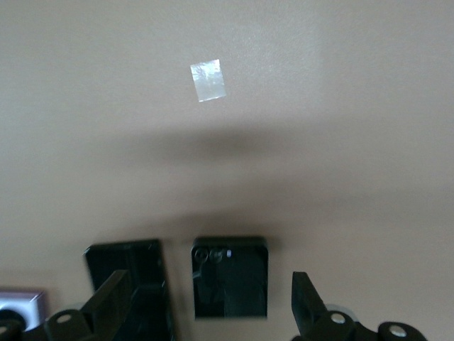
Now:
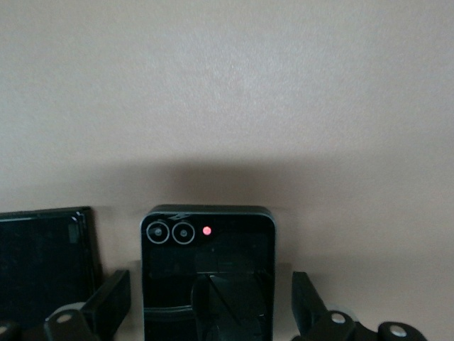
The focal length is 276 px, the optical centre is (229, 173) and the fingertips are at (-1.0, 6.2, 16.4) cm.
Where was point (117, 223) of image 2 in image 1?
[175, 249]
